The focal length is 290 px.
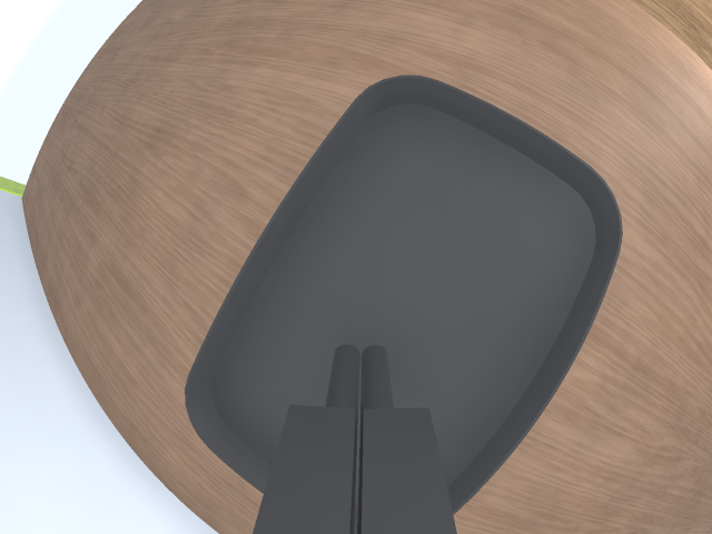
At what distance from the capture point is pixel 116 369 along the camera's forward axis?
0.645 ft

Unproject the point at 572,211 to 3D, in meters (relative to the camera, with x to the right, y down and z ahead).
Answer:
(0.134, -0.034, 0.140)

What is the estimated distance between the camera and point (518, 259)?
0.144m

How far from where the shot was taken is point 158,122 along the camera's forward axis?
221 millimetres

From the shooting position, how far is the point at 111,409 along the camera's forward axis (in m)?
0.195

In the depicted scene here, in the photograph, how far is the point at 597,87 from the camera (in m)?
0.144

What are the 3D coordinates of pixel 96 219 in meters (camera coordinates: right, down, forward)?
(-0.295, -0.054, 0.227)

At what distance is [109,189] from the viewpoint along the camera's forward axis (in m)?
0.227

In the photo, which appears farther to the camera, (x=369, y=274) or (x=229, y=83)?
(x=229, y=83)

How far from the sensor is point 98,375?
0.665 feet

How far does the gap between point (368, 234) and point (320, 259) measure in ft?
0.103

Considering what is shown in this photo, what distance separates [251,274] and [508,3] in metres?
0.337

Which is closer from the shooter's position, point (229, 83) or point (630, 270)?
point (630, 270)

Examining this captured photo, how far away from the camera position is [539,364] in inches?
5.29

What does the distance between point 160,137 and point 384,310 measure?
265 mm

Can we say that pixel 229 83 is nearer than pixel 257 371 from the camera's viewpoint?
No

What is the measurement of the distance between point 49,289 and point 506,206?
55.5cm
